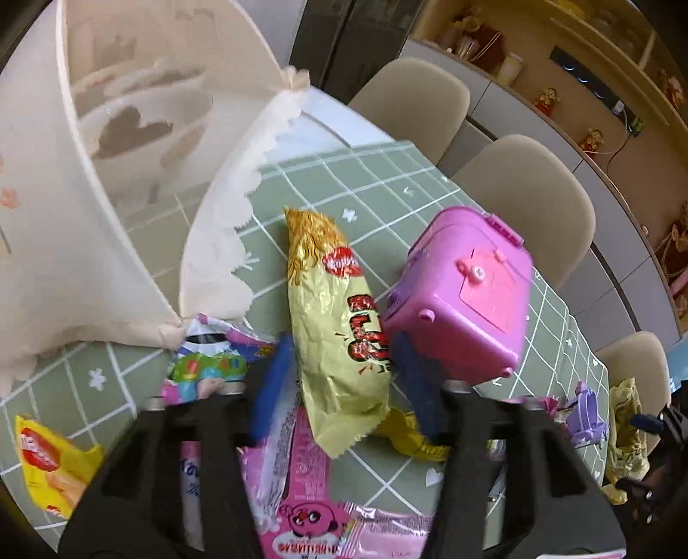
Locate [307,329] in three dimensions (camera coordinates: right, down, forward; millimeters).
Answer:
(-15, 25, 116)

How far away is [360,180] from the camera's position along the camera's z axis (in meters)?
0.268

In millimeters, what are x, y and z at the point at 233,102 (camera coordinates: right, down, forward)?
(-130, -206, 248)

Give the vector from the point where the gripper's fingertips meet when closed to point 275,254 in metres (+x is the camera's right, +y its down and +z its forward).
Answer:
(-0.047, -0.049, 0.054)

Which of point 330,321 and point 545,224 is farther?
point 545,224

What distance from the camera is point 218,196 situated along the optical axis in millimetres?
175

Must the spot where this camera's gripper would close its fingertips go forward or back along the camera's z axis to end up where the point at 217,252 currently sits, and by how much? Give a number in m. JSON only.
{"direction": "forward", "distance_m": 0.026}

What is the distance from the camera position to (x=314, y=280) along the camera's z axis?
130mm

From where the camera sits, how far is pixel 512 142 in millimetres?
515

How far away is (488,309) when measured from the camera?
11.5cm

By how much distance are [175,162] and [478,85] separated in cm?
100.2

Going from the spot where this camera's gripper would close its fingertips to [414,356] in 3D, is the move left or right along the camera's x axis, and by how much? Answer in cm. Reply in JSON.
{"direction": "right", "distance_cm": 2.8}

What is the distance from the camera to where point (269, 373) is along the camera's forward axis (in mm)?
88

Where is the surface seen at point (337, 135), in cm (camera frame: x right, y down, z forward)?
(-0.5, -18.5, 31.9)

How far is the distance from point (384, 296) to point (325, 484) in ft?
0.442

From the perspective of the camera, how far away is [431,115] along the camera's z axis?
2.231ft

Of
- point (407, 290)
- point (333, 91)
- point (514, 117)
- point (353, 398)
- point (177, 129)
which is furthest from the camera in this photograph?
point (333, 91)

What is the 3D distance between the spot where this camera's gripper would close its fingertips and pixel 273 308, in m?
0.055

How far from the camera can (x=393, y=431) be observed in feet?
0.410

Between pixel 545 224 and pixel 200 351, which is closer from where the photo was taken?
pixel 200 351

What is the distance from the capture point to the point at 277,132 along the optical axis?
0.270m

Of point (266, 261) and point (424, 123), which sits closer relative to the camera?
point (266, 261)

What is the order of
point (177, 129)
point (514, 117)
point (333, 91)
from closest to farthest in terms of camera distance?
point (177, 129) < point (514, 117) < point (333, 91)

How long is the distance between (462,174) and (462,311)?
2.116 ft

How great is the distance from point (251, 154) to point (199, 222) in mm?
112

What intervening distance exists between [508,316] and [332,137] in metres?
0.294

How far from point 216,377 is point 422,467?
0.444 ft
